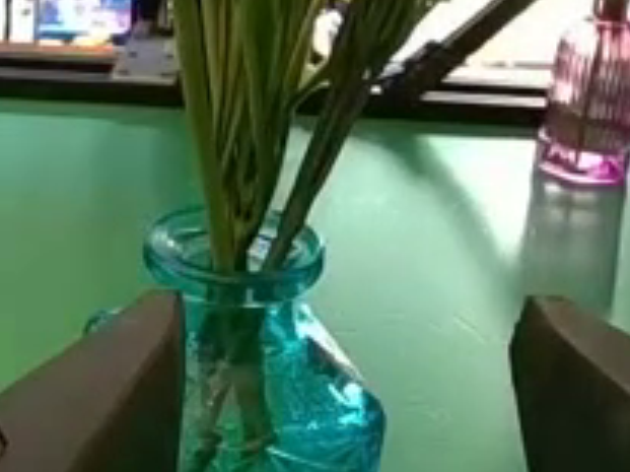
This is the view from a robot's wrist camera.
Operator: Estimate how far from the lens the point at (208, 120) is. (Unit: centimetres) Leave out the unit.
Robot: 23.9
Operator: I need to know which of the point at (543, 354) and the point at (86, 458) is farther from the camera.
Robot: point at (543, 354)
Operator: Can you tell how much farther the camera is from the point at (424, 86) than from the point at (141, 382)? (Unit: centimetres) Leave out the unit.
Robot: 70.2
